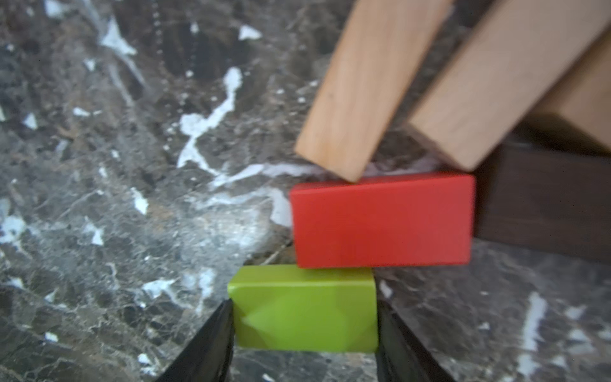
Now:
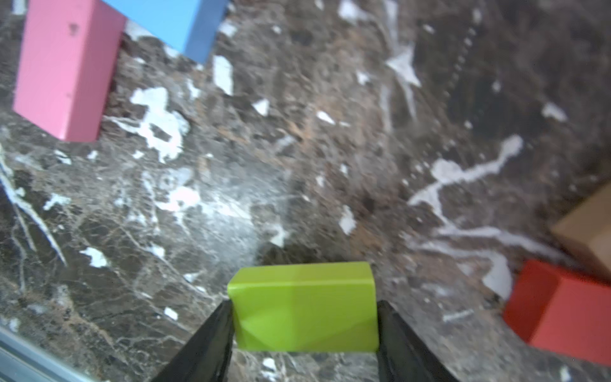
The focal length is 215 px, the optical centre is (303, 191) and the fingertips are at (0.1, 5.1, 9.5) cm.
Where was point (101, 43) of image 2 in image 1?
out of view
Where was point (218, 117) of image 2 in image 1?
[5, 144]
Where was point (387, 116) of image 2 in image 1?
[124, 92]
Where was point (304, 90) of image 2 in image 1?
[54, 94]
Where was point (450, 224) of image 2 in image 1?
[219, 174]
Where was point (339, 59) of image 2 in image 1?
[66, 54]
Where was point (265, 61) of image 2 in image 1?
[16, 79]
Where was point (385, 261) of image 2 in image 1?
[186, 228]
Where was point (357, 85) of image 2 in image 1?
[90, 72]
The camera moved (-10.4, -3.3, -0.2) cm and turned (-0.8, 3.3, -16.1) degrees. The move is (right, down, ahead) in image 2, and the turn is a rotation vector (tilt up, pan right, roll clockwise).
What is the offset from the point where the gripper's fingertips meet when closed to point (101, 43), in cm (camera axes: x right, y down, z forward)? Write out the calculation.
In image 1: out of view, so can't triangulate
Estimated depth ≈ 9.4 cm
Right of the camera ≈ -8.9 cm
Down from the camera ≈ -6.1 cm
From the fingertips = (right, down, depth) − fingertips = (-8.9, -6.1, 9.4) − (0.1, 5.1, 9.5) = (-9.0, -11.2, -0.1) cm
Between the fingers? no
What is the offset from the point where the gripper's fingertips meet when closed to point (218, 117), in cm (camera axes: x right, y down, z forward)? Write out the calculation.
In image 1: (5, 144)
Lens distortion: small
Without the rotation = (5, 144) rotated by (0.8, -3.3, 16.1) degrees = (-8, 46)
Shift in x = -8 − 218 = -226 px
Pixels from centre = -8 − 303 = -311 px
Depth = (focal length × move right − pixels from centre × move ahead) / shift = (215 × (-10.4) − (-311) × (-0.2)) / (-226) = (-2236 − 62.2) / (-226) = -2298.2 / (-226) = 10.2 cm
Right of the camera ≈ -4.0 cm
Down from the camera ≈ -3.3 cm
From the fingertips = (right, down, depth) − fingertips = (-4.0, -3.3, 10.2) − (0.1, 5.1, 9.5) = (-4.1, -8.4, 0.7) cm
Between the fingers? no
